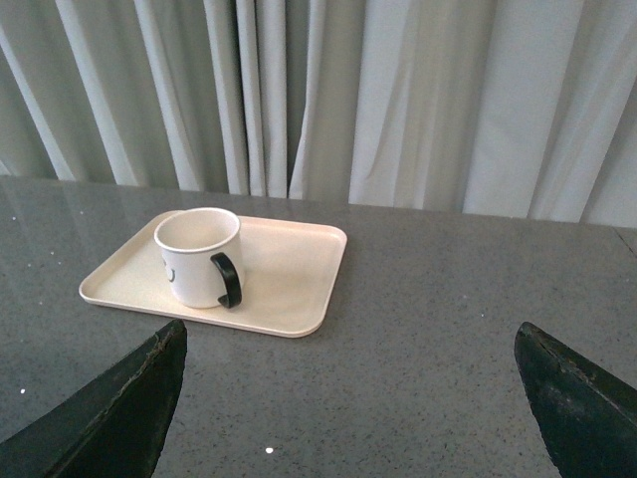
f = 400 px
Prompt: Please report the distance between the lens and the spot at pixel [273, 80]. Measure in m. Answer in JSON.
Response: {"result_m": 0.592}

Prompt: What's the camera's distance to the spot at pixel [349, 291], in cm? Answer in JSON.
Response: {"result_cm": 49.2}

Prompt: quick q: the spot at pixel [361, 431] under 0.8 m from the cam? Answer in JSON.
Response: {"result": true}

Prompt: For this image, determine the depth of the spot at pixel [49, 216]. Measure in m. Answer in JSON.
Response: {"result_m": 0.670}

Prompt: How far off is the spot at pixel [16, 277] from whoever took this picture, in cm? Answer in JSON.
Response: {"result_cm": 52.2}

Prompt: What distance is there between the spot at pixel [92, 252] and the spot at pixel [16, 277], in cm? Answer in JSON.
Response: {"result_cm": 9.4}

